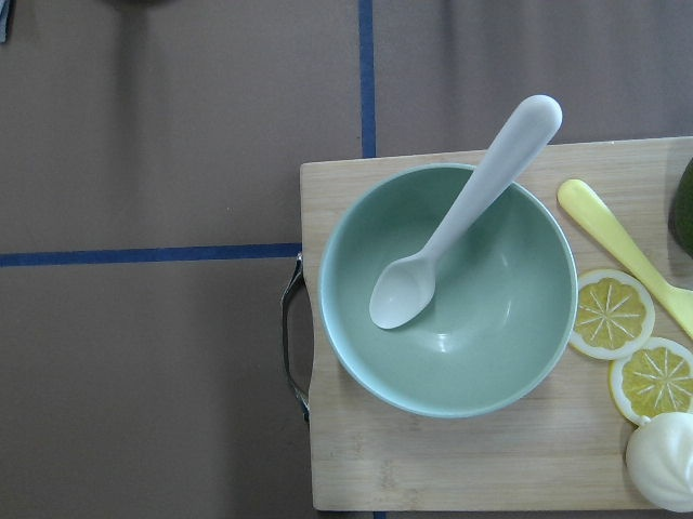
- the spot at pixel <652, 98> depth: 34.5 cm.
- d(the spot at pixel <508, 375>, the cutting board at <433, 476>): 10.4 cm.
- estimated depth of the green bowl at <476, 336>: 30.9 cm.
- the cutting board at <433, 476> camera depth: 33.4 cm.
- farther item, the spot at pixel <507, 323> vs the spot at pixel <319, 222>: The spot at pixel <319, 222>.
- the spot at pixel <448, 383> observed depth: 29.3 cm.
